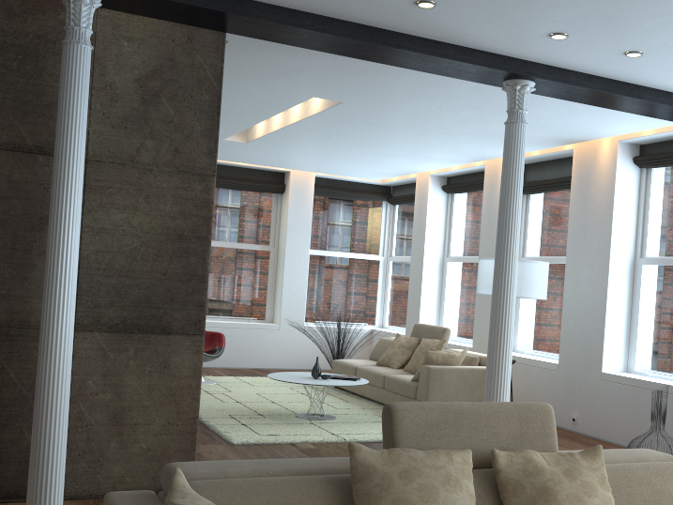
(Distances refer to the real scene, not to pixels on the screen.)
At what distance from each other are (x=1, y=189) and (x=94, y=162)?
53cm

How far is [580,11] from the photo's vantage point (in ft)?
15.2

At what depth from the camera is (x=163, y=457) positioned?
5155mm

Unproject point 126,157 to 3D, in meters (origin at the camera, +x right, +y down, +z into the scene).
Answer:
(-1.25, -0.57, 5.08)

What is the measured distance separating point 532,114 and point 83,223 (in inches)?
164

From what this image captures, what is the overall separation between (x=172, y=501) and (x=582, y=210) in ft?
23.2

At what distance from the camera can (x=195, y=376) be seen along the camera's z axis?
5233 millimetres

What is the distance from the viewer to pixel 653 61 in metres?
5.45

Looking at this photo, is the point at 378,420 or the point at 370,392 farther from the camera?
the point at 370,392

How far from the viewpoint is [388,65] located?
612 cm

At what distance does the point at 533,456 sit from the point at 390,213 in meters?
10.5

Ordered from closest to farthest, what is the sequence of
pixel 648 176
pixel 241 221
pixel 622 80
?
pixel 622 80, pixel 648 176, pixel 241 221

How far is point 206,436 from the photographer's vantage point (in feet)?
23.4

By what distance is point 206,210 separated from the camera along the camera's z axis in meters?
5.27

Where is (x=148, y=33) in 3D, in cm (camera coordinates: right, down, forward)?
(-113, -132, 514)

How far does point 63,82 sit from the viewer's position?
4.70 m

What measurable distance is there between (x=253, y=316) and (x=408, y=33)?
8.03 metres

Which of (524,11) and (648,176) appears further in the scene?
(648,176)

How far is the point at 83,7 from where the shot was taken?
15.5 feet

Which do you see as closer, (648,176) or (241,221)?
(648,176)

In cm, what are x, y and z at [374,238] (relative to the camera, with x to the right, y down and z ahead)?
(63, -22, 1361)

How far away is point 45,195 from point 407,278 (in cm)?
853

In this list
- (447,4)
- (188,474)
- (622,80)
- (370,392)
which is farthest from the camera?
(370,392)
